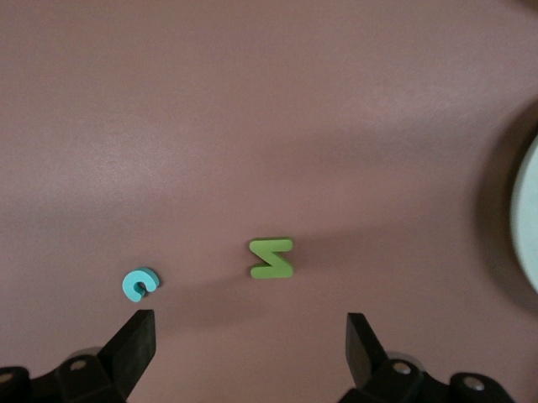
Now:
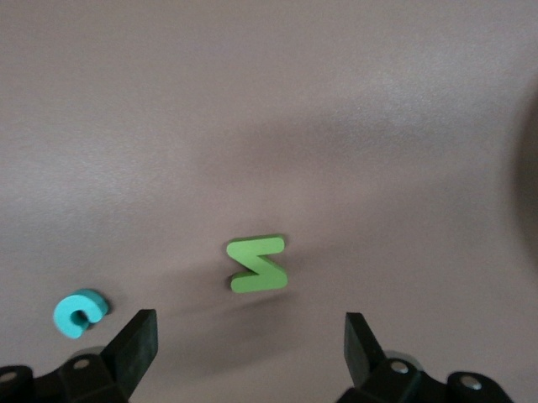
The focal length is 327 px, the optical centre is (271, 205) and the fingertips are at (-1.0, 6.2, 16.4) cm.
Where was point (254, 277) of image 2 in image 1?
[268, 268]
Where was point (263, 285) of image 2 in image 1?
[275, 274]
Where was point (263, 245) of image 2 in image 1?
[276, 244]
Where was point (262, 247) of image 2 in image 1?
[276, 245]
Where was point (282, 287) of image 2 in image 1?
[289, 277]
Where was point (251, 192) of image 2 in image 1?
[270, 204]
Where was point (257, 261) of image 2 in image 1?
[271, 256]
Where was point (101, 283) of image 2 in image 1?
[155, 263]
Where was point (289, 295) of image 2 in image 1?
[294, 283]
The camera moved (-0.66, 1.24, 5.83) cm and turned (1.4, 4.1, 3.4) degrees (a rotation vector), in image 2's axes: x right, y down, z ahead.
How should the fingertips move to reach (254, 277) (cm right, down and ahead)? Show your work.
Match in image 1: (268, 268)
Lens distortion: small
Corrected for the turn = (268, 268) rotated by (-1.4, -4.1, -3.4) degrees = (248, 277)
Shift in x = 248 - 254 = -6 px, too small to triangulate
Estimated depth ~ 18.3 cm
Right of the camera = (x - centre x) * depth / focal length = (254 - 271) * 18.3 / 327 = -1.0 cm
Down from the camera = (y - centre y) * depth / focal length = (277 - 205) * 18.3 / 327 = 4.0 cm
Offset = (right, down, depth) - fingertips = (-1.0, 4.0, 18.3) - (-1.0, 6.2, 16.4) = (0.0, -2.2, 1.9) cm
Would closing now pinch that exact spot? no
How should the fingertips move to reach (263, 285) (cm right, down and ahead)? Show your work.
Match in image 1: (275, 274)
Lens distortion: small
Corrected for the turn = (275, 274) rotated by (-1.4, -4.1, -3.4) degrees = (256, 283)
Shift in x = 256 - 263 = -7 px, too small to triangulate
Estimated depth ~ 18.4 cm
Right of the camera = (x - centre x) * depth / focal length = (263 - 271) * 18.4 / 327 = -0.5 cm
Down from the camera = (y - centre y) * depth / focal length = (285 - 205) * 18.4 / 327 = 4.5 cm
Offset = (right, down, depth) - fingertips = (-0.5, 4.5, 18.4) - (-1.0, 6.2, 16.4) = (0.5, -1.7, 2.0) cm
Would closing now pinch that exact spot? no
